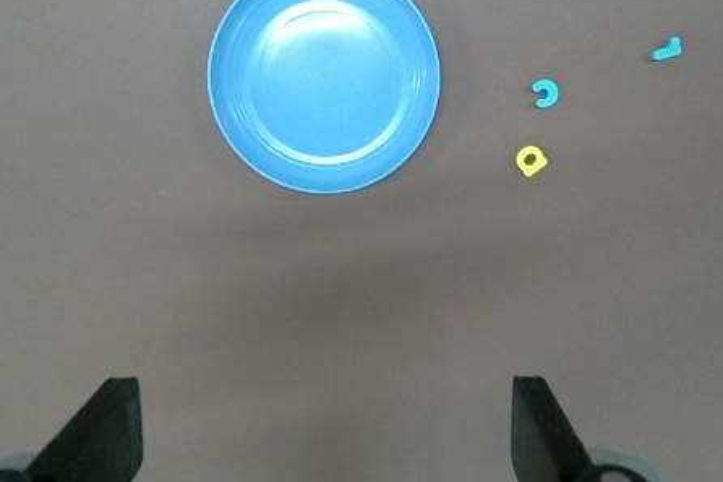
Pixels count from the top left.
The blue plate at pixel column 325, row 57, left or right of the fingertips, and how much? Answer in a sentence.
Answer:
The left-right offset of the blue plate with respect to the end effector is 2.8 cm to the left.
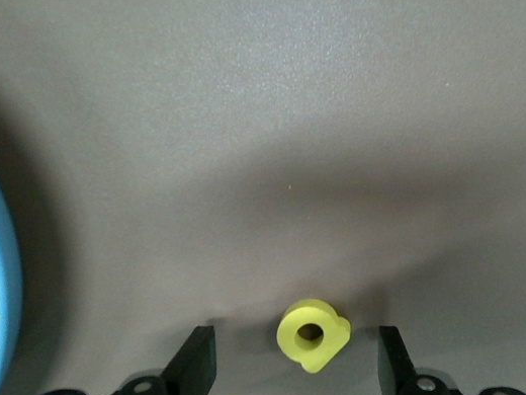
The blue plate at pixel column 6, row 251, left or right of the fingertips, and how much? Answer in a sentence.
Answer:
The left-right offset of the blue plate with respect to the end effector is 9.1 cm to the left.
